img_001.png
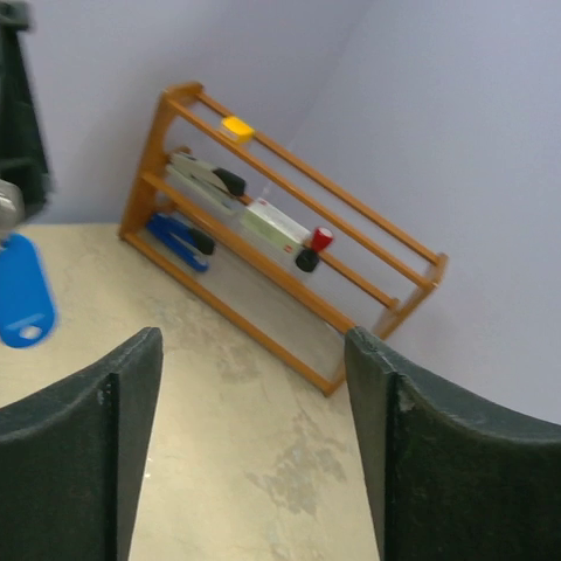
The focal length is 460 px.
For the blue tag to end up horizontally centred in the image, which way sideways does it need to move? Right
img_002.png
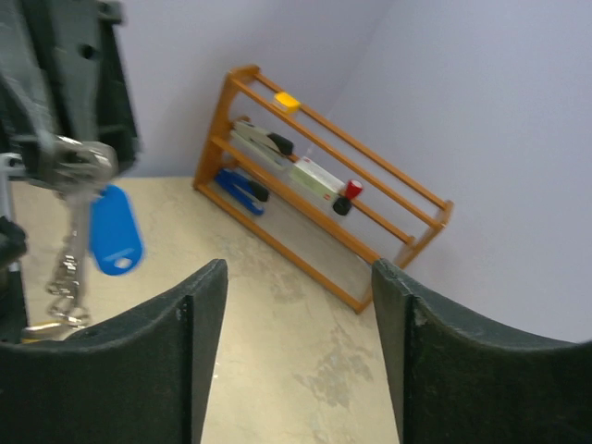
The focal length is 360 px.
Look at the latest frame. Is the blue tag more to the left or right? Left
